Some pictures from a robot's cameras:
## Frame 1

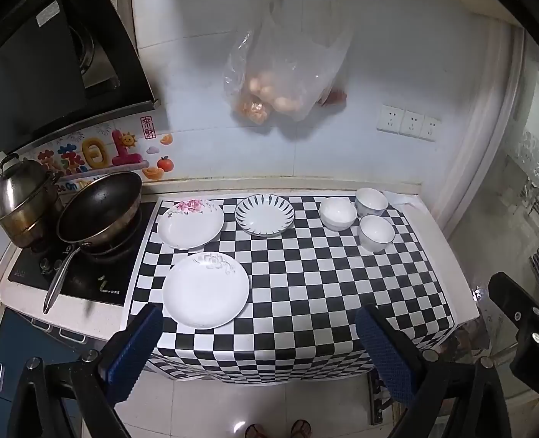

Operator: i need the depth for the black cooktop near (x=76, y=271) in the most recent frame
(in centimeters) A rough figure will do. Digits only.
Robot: 54
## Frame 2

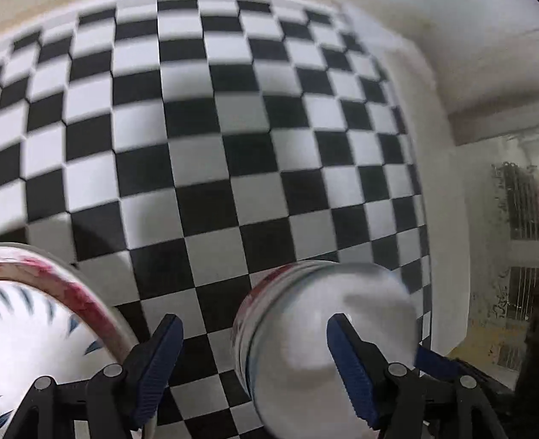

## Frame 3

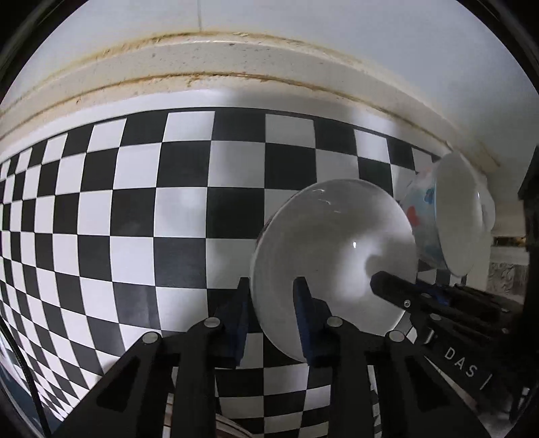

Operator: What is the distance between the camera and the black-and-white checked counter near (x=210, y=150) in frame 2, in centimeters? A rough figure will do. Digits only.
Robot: 20
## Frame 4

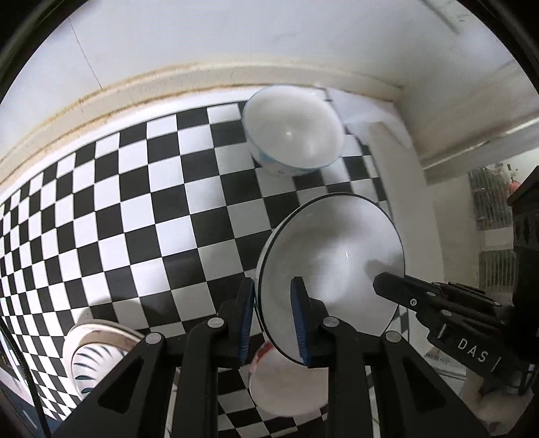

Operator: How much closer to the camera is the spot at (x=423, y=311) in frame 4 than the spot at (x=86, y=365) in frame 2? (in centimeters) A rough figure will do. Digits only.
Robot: 4
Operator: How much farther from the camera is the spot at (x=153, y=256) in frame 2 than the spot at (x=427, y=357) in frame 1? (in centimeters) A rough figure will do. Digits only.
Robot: 12
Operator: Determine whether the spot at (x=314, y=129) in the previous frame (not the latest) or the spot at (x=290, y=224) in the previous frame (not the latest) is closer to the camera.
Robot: spot at (x=290, y=224) in the previous frame (not the latest)
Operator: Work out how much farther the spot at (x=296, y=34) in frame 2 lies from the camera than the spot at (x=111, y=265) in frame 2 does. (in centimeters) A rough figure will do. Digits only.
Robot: 8
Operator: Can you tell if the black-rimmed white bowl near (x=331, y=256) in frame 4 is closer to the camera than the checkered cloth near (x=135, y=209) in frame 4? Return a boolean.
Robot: True
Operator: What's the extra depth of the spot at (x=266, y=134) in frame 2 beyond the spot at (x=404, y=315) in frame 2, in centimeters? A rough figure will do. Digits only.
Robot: 8
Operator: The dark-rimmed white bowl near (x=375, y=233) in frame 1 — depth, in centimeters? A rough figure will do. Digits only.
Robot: 62
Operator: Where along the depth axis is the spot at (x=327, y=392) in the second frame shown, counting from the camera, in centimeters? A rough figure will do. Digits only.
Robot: 11
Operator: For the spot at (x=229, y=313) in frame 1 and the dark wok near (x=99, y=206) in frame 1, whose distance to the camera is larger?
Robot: dark wok near (x=99, y=206) in frame 1
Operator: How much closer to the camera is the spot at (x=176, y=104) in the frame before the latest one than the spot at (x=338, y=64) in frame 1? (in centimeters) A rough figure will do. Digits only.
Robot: 31
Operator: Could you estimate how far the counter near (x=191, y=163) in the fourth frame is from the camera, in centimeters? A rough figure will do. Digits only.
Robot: 23
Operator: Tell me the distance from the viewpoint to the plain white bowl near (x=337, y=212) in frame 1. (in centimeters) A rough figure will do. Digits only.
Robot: 69
